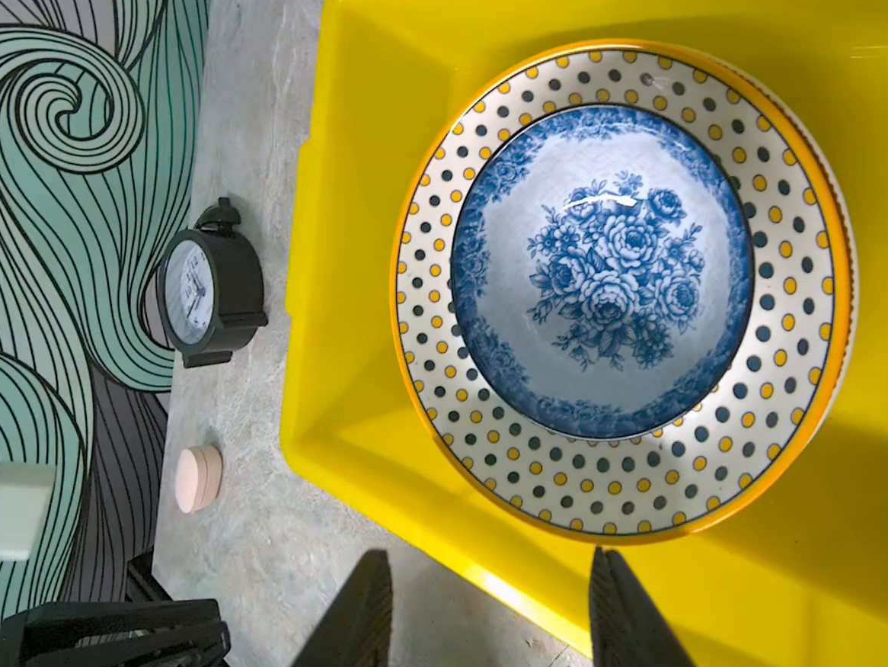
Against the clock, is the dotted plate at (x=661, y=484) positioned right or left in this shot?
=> right
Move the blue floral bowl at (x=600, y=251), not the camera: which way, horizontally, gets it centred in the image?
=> left
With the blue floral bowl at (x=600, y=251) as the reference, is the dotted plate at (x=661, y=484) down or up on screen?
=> down
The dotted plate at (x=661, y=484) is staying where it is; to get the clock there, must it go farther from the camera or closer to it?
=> closer
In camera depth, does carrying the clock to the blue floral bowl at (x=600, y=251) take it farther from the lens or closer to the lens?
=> closer
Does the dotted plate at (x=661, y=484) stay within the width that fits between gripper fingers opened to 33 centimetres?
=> yes
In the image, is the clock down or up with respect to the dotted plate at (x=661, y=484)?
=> up
